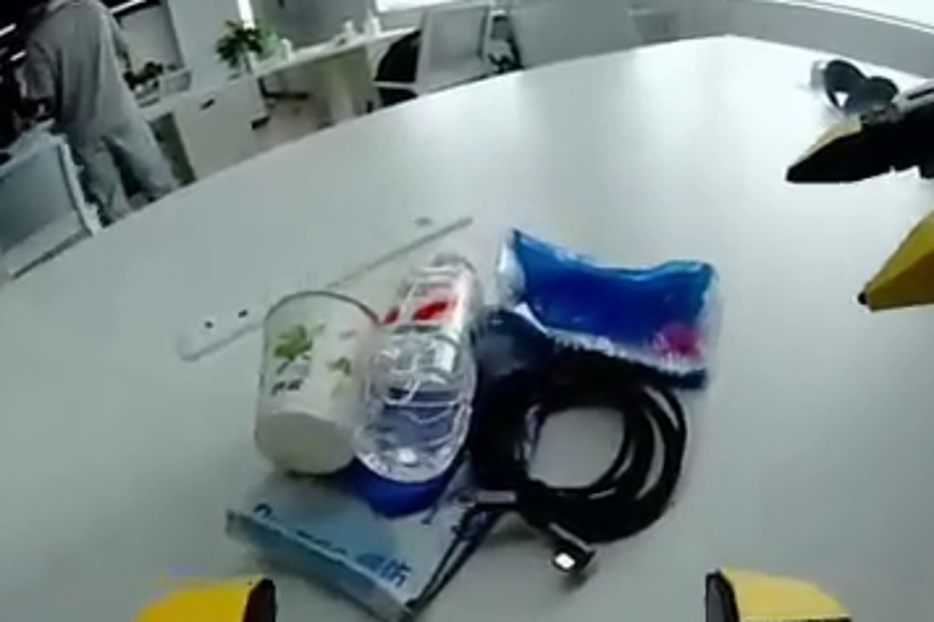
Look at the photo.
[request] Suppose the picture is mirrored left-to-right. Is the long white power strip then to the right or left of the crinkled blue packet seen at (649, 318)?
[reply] right
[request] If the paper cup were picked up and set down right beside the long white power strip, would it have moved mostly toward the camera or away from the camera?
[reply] away from the camera
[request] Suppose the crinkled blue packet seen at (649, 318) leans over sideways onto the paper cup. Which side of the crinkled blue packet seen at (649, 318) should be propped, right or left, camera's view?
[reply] left
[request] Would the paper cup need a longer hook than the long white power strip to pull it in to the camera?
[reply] no
